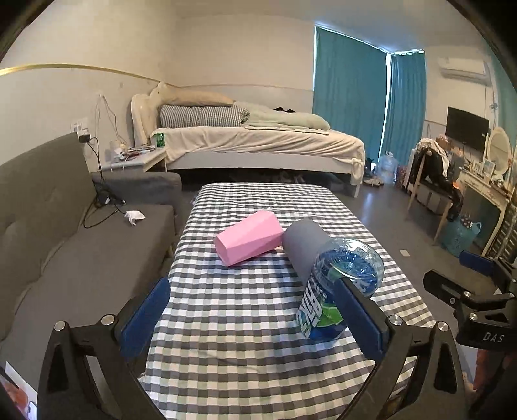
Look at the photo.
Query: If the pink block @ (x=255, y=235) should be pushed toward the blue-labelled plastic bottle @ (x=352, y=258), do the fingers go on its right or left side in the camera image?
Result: Left.
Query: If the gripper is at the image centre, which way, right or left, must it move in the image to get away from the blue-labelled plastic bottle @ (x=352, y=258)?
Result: Left.
